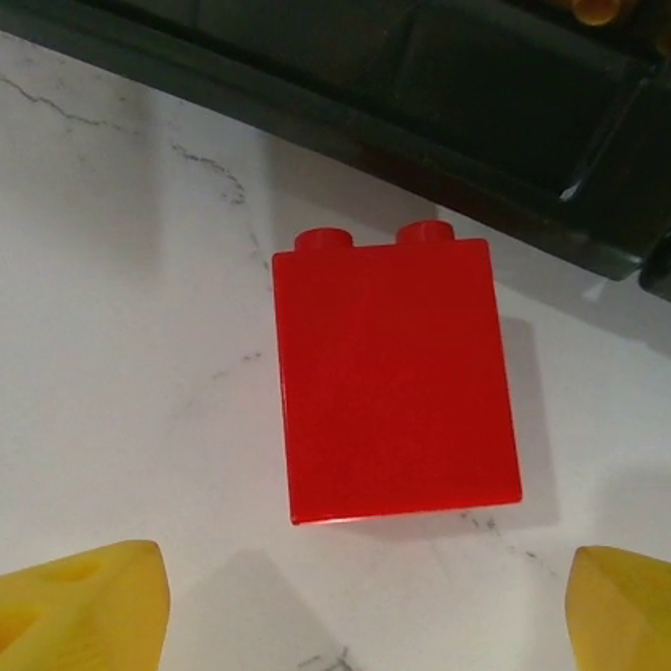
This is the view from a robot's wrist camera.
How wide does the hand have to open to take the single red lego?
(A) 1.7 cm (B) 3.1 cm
(B)
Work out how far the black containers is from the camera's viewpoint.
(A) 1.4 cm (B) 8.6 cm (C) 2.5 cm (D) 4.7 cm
(B)
